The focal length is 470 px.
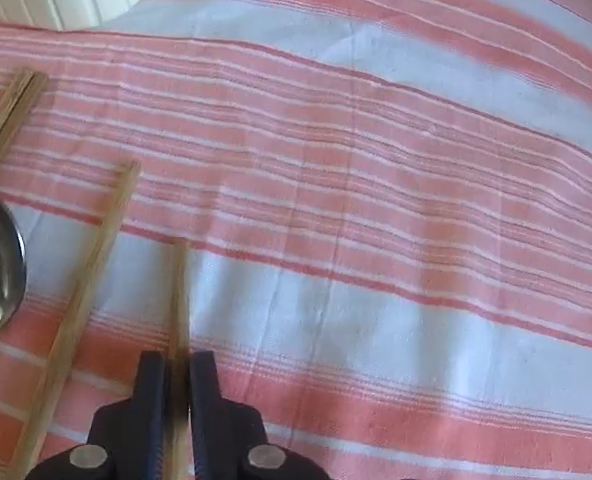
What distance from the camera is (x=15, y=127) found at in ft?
0.46

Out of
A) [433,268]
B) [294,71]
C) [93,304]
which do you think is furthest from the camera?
[294,71]

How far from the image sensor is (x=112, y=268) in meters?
0.13

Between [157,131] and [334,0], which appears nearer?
[157,131]

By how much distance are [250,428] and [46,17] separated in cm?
16.7

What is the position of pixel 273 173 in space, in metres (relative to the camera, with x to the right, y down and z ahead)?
(-0.007, -0.021, 0.148)

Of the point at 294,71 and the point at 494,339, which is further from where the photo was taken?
the point at 294,71

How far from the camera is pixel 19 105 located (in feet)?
0.47

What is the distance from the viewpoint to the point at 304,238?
141 millimetres

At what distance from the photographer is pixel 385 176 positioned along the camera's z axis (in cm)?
15.3

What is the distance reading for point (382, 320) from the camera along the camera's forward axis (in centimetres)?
13.5

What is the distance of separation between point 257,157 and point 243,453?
9.5 centimetres

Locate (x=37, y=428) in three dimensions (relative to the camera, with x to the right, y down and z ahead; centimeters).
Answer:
(-6.8, 5.3, 10.7)

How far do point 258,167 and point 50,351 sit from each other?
8.5 centimetres

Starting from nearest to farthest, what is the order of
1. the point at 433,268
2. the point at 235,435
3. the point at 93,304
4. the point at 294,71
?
the point at 235,435, the point at 93,304, the point at 433,268, the point at 294,71

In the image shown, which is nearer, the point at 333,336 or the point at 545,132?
the point at 333,336

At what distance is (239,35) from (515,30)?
13.8 centimetres

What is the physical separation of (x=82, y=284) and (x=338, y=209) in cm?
8.0

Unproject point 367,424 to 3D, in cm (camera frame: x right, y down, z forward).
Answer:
(2.2, 5.0, 12.3)

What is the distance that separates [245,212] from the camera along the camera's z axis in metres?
0.14

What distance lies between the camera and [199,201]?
0.462ft

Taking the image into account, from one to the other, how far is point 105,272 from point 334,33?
12.6 cm

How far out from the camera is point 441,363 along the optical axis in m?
0.13
